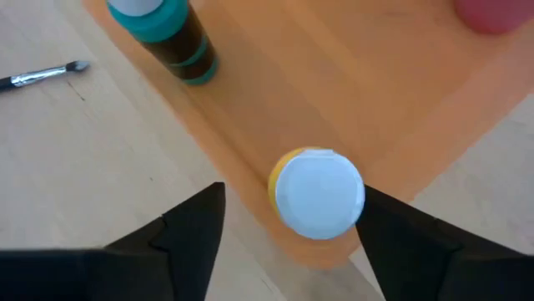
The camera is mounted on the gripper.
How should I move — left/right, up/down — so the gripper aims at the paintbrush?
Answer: Left by 7.5 in, then up by 1.3 in.
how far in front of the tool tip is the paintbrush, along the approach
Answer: 4.1 in.
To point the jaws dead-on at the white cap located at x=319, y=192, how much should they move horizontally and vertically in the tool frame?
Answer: Right by 0.2 in, then up by 0.6 in.
